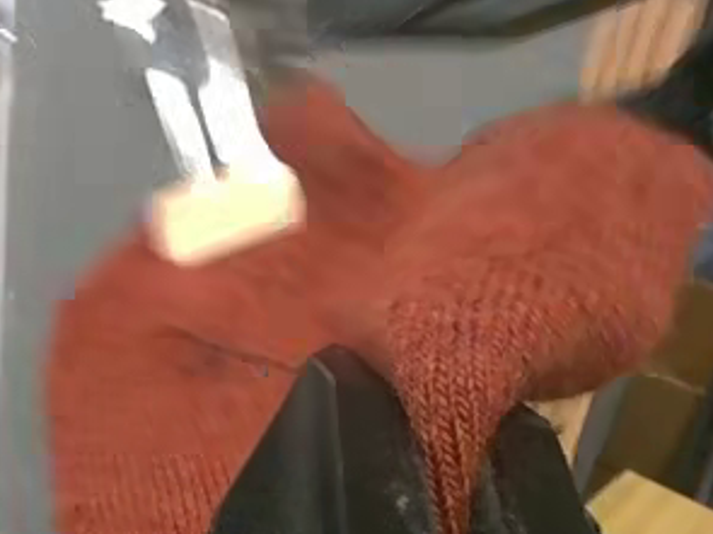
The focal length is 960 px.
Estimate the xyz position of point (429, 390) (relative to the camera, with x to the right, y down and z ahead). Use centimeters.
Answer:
(0.6, 1.0, 7.5)

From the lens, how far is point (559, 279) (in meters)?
0.085

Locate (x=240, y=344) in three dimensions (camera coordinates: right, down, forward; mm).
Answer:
(-16, 11, 129)

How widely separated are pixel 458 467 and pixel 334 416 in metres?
0.010

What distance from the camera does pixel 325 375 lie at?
0.250 feet

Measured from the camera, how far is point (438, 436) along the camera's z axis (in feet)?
0.241

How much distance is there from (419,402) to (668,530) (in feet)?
1.518

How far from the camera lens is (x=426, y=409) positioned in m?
0.074

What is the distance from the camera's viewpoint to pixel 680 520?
1.638 ft

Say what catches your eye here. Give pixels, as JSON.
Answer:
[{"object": "cream tag", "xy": [221, 206]}]

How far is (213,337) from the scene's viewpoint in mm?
132

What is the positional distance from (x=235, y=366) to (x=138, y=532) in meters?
0.029

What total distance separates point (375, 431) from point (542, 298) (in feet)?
0.068

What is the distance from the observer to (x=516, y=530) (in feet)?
0.225

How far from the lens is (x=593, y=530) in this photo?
0.231ft
